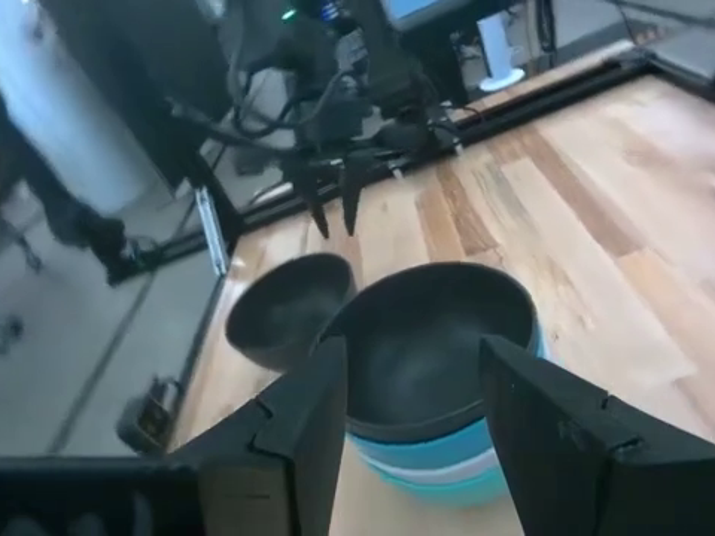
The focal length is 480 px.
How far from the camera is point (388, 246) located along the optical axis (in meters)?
0.653

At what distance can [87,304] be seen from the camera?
3.021 metres

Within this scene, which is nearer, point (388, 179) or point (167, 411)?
point (167, 411)

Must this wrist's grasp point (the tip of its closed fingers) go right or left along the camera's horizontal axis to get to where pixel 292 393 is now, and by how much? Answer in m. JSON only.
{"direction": "left", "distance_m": 0.023}

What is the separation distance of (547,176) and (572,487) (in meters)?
0.624

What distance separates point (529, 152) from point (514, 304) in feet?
1.526

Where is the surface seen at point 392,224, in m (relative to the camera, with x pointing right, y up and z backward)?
(0.051, 0.063, -0.696)

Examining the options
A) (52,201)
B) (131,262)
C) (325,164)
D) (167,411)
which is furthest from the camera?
(131,262)

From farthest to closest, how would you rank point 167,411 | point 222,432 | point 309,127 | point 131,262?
point 131,262, point 167,411, point 309,127, point 222,432

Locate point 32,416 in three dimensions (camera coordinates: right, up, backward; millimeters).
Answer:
(-1509, -688, -2252)

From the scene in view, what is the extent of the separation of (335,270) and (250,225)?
37.5cm

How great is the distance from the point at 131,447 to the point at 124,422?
0.028m

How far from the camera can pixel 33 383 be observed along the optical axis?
2.492m

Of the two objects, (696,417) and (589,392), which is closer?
(589,392)

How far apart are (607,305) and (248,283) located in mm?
493

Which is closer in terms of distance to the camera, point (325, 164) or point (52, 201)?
point (325, 164)

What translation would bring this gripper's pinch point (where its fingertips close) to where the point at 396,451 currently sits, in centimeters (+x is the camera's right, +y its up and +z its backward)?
(0.9, -8.3, -15.7)

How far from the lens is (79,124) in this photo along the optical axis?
377.1 centimetres

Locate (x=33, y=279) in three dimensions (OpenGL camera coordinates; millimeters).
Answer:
(-2506, -87, -3765)

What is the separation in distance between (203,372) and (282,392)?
0.565 m

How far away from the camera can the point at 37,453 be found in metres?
2.008

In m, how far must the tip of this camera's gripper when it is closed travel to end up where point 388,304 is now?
0.256

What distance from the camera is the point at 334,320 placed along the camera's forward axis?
0.355 m

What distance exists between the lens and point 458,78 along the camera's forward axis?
1.097 m

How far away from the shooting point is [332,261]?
543 millimetres

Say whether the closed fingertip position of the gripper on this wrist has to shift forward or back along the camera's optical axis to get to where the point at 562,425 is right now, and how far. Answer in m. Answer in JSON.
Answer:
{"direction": "back", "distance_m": 0.040}

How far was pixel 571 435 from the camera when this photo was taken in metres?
0.067
